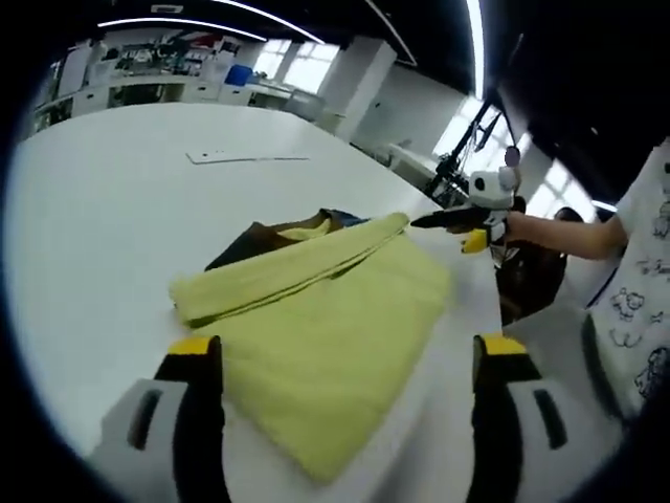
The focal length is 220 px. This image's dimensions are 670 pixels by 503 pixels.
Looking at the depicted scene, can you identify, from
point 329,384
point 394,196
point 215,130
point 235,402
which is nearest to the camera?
point 235,402

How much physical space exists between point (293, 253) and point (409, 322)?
149mm

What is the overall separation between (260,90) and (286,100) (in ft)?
1.437

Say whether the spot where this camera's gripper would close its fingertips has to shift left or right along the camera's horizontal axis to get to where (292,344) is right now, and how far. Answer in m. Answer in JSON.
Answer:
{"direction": "left", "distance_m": 0.038}

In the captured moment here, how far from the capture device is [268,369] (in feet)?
0.429

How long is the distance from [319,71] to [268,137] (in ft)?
18.366

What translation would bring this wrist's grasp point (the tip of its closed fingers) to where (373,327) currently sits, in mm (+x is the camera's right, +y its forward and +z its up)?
(30, 80, -29)

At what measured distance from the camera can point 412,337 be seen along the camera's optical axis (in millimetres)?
214

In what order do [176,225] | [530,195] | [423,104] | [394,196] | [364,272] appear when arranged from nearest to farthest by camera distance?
[176,225], [364,272], [394,196], [530,195], [423,104]

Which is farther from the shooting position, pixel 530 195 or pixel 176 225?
pixel 530 195

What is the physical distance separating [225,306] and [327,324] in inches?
3.45

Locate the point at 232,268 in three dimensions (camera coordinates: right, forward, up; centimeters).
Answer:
(-9.3, 16.5, -1.8)

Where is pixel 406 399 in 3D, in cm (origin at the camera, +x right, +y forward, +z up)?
(5.5, 15.6, -13.6)

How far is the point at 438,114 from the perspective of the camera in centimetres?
388.8

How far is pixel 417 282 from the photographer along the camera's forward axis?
30.3 centimetres

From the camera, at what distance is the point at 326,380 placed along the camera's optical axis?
14.3cm

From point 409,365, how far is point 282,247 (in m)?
0.176

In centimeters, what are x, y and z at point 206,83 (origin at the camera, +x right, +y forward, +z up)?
(-131.4, 134.5, 154.9)

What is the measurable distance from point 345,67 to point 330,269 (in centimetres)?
486.6

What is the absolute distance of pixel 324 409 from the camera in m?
0.124

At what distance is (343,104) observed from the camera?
12.191ft

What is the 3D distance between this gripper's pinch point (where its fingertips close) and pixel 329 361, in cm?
5.3

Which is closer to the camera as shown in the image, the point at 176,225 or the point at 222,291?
the point at 222,291

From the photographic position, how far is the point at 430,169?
2082mm

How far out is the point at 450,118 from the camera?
379.1 cm

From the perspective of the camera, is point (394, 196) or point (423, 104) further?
point (423, 104)

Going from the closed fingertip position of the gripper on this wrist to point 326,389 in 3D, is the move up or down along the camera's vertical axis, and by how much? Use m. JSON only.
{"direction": "down", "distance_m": 0.055}
